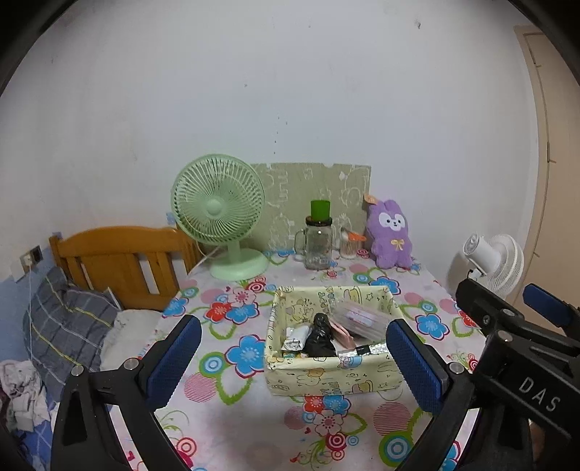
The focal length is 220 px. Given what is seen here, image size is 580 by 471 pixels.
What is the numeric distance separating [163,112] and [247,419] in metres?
0.824

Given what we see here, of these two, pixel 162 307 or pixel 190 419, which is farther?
pixel 162 307

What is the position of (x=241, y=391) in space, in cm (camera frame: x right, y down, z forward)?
(-7.8, 20.9, 28.5)

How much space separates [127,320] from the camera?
1.765ft

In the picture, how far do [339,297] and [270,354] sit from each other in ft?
0.555

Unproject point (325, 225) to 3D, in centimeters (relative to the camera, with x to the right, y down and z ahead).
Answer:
(8.6, -7.0, 57.0)

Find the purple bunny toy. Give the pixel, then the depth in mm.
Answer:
[390, 233], 608 mm

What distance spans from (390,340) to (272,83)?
0.699m

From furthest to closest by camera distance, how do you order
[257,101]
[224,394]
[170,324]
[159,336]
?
[257,101] → [170,324] → [159,336] → [224,394]

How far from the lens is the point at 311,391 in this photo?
26.0 cm

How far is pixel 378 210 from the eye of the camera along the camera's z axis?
647 millimetres

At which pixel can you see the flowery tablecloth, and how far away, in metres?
[232, 395], 0.277 metres

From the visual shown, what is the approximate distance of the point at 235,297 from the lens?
1.662ft

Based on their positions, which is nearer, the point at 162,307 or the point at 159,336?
the point at 159,336

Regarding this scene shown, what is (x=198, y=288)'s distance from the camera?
534 mm

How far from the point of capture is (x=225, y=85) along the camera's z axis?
1.682ft

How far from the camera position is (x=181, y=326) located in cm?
9.3

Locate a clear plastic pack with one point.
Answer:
(359, 319)

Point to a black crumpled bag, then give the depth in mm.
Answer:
(321,335), 319 mm

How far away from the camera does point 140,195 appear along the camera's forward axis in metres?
0.638

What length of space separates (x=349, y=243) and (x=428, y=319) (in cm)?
32.5
